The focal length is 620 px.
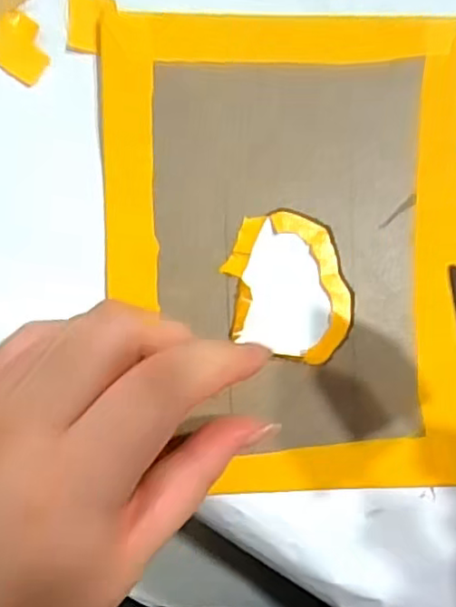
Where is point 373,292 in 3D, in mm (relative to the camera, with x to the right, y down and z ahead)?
(61, -4, 262)

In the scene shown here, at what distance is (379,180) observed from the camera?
26.5 centimetres

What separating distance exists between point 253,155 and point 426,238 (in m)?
0.080

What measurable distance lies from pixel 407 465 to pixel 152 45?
0.201m

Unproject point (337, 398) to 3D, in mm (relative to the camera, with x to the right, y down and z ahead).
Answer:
(46, 40, 258)

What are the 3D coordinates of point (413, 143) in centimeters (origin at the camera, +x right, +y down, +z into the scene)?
(7.7, -6.6, 26.6)

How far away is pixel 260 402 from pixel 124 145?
11.9 cm

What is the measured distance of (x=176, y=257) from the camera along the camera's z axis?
0.259m

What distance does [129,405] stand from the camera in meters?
0.179

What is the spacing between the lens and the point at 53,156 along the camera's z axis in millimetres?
263

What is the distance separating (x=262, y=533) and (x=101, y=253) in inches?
5.31

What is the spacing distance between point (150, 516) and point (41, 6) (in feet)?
0.678

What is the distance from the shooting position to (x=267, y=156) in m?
0.264

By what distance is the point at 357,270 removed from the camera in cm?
26.3

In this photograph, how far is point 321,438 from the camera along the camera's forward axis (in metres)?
0.257

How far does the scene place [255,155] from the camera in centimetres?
26.4

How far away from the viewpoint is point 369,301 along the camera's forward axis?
0.858ft
